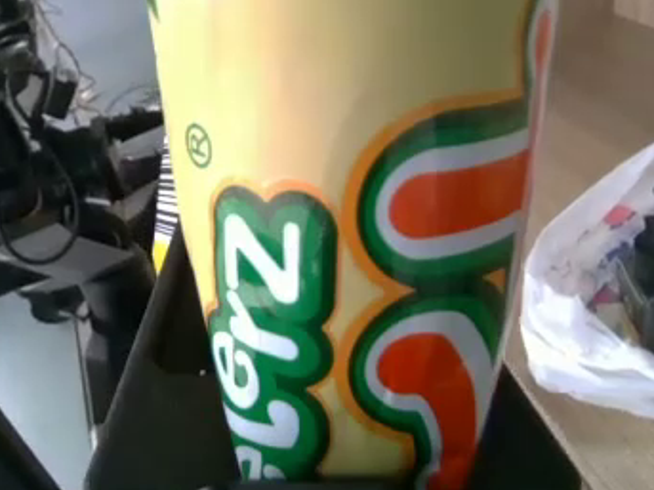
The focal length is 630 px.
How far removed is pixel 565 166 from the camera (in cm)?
79.2

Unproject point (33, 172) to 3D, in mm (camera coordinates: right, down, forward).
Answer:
(-298, -74, 593)

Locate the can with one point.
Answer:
(346, 161)

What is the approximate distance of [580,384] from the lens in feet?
1.771

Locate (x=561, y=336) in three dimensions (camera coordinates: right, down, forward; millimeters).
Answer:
(184, 72, 536)

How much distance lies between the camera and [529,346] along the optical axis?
1.815 ft

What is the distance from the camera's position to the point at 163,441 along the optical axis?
0.073 m

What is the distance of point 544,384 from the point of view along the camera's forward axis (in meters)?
0.560

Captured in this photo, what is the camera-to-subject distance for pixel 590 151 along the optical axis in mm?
797

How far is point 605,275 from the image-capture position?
25.88 inches

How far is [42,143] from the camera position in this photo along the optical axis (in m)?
0.600
